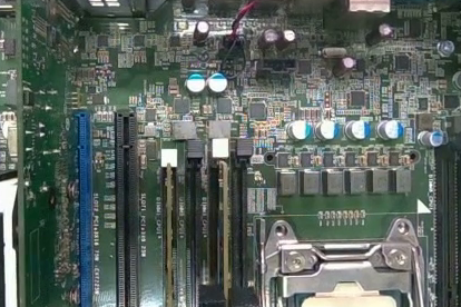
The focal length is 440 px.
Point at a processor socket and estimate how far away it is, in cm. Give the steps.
Position in the image: (343, 304)
Edges: (262, 294), (426, 291)
Size in the image = sqrt((426 - 262)^2 + (294 - 291)^2) = 164 px
Physical size ≈ 7.5 cm
Depth = focal length * physical size / size in the image = 440 * 7.5 / 164 = 20.1 cm
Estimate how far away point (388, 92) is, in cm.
20.0
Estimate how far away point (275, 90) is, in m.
0.198
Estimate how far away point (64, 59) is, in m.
0.161
